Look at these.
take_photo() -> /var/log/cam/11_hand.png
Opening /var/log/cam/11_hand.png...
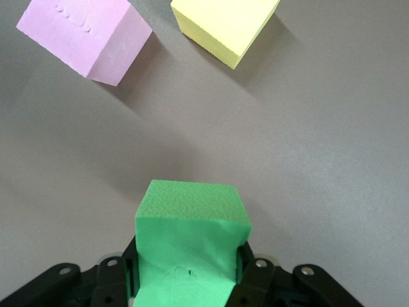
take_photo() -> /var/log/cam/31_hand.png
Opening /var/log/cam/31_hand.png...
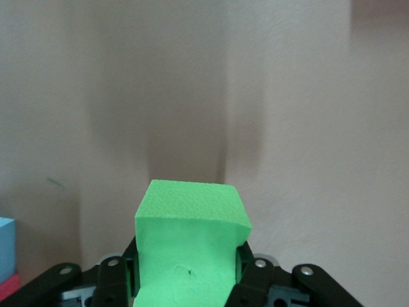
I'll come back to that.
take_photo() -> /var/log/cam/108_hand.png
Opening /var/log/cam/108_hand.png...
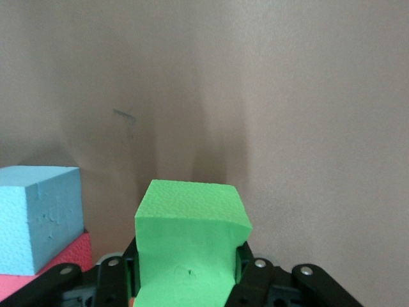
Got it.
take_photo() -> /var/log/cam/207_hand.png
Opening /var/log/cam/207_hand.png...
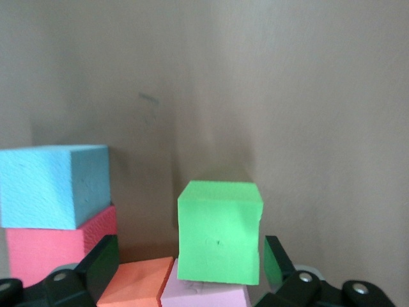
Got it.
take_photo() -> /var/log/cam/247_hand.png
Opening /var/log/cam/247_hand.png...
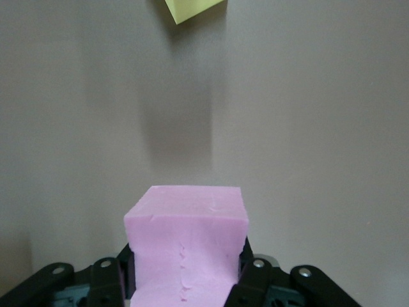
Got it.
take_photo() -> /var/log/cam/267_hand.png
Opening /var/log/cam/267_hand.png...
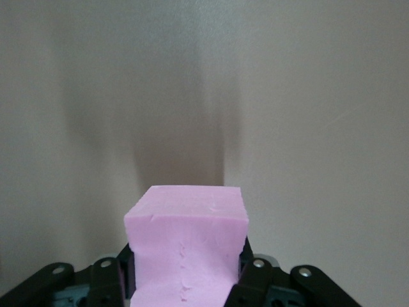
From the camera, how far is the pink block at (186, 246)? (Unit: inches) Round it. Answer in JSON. {"answer_in": 5}
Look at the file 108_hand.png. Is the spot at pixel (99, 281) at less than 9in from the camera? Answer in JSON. {"answer": true}
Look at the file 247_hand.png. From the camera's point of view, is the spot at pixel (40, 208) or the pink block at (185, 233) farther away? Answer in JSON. {"answer": "spot at pixel (40, 208)"}
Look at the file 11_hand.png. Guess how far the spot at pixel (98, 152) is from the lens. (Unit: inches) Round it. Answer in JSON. {"answer_in": 10}
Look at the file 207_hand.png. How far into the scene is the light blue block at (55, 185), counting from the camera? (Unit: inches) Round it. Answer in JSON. {"answer_in": 7}
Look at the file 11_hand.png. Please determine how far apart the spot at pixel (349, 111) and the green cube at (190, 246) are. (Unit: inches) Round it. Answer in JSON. {"answer_in": 8}
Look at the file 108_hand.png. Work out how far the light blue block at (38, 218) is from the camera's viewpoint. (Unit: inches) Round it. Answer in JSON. {"answer_in": 6}
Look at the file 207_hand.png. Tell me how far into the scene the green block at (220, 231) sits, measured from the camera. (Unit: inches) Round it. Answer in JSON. {"answer_in": 6}
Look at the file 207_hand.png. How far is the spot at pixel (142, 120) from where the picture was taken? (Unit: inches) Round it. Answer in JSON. {"answer_in": 9}
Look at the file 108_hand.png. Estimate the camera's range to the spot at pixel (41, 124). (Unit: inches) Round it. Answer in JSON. {"answer_in": 8}
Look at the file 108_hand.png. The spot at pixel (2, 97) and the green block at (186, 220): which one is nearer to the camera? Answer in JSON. {"answer": "green block at (186, 220)"}
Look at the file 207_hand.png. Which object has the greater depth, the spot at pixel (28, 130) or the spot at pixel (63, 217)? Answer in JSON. {"answer": "spot at pixel (28, 130)"}
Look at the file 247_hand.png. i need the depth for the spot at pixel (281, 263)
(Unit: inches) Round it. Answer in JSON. {"answer_in": 12}
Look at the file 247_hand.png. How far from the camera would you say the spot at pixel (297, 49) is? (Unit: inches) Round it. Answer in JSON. {"answer_in": 10}
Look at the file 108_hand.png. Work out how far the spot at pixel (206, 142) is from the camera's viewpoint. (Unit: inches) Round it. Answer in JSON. {"answer_in": 8}
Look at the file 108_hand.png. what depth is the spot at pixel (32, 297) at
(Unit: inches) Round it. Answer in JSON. {"answer_in": 4}
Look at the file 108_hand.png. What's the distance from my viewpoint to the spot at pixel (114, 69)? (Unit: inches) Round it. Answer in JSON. {"answer_in": 8}
